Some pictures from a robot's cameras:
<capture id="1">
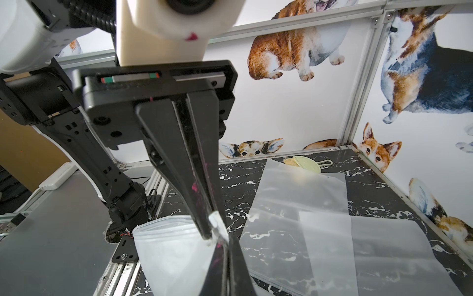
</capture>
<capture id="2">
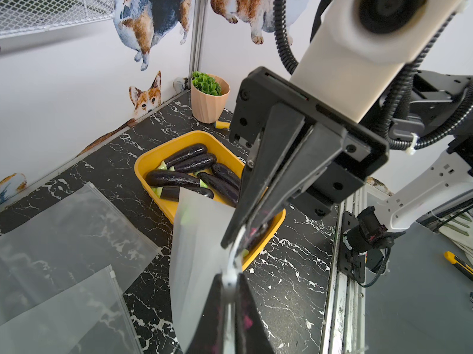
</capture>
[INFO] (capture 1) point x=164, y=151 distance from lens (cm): 9.6
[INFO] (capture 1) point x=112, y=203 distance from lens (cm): 39.9
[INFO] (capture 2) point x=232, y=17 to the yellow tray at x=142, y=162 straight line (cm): 54.0
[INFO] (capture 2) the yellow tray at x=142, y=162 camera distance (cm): 47.9
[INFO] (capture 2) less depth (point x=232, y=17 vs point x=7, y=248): point x=7, y=248
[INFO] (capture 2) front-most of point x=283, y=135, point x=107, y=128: point x=283, y=135
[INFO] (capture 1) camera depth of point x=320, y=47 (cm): 51.9
